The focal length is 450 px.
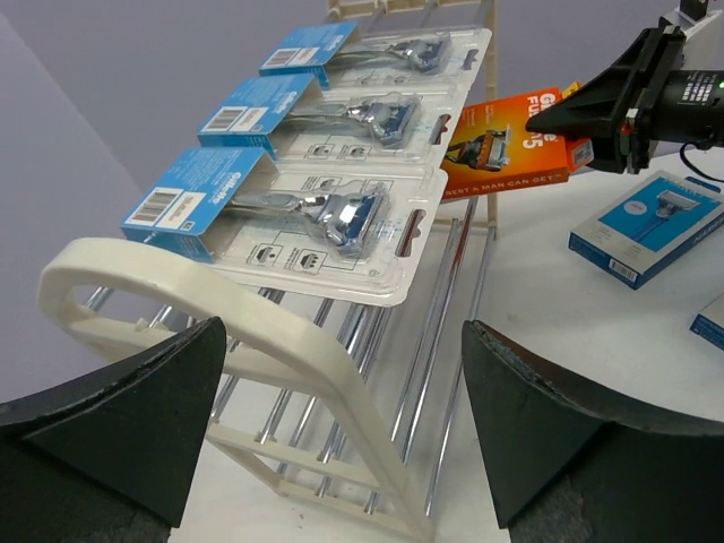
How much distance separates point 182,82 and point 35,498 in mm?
632

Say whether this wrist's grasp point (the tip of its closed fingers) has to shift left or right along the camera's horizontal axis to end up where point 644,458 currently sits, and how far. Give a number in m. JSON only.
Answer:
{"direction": "right", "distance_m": 0.040}

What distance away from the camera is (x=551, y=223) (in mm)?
689

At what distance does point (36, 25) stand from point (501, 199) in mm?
685

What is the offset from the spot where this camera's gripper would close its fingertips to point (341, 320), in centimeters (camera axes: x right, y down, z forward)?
(-2.2, 4.8, 51.1)

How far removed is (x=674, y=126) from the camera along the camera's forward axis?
35.6 centimetres

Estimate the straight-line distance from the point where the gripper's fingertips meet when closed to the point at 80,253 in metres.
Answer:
0.120

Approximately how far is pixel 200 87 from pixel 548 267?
1.787ft

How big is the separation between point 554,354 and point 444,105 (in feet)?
1.217

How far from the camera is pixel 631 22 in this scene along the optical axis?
0.570m

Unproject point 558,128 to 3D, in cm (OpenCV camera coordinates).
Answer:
(17.7, -13.2, 39.2)

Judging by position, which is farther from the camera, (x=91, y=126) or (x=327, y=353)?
(x=91, y=126)

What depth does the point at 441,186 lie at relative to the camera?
258mm

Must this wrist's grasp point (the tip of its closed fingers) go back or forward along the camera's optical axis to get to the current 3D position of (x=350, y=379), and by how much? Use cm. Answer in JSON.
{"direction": "forward", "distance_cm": 4.4}

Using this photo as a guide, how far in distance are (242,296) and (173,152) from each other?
0.582 meters

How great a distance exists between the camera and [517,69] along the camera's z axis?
0.609 m

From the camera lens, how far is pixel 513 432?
0.329ft

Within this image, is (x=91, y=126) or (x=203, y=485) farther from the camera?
(x=91, y=126)

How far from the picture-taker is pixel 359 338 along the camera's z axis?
2.059ft

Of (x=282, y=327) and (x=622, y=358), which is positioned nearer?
(x=282, y=327)

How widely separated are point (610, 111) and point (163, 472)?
412mm

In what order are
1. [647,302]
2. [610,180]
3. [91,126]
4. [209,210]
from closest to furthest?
[209,210] < [647,302] < [91,126] < [610,180]

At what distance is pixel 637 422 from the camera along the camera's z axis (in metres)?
0.065

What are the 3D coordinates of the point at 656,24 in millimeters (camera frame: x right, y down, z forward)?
(387, -329, 573)

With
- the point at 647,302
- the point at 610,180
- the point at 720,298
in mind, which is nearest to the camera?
the point at 720,298

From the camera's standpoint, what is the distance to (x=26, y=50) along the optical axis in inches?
21.22

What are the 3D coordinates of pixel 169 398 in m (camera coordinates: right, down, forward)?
(-0.046, 0.029, 0.106)
